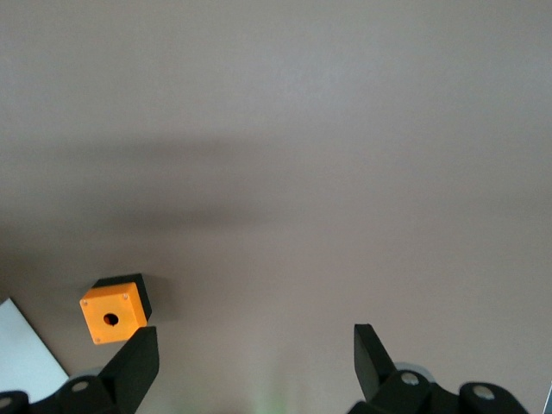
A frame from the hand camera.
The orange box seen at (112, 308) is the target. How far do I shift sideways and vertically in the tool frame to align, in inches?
To center the orange box seen at (112, 308) on the tool axis, the gripper moves 9.0 in left and 4.9 in down.

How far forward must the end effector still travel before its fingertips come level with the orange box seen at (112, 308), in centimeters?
The fingertips would come level with the orange box seen at (112, 308) after a forward move of 31.4 cm.

